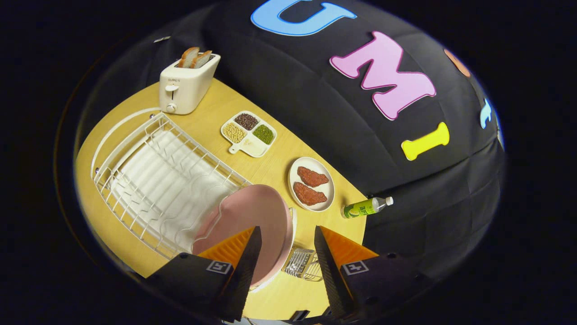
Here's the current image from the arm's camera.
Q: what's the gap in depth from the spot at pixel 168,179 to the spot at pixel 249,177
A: 13.1 cm
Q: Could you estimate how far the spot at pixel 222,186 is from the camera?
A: 31.3 cm
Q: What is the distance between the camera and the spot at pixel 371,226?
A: 78.0 cm
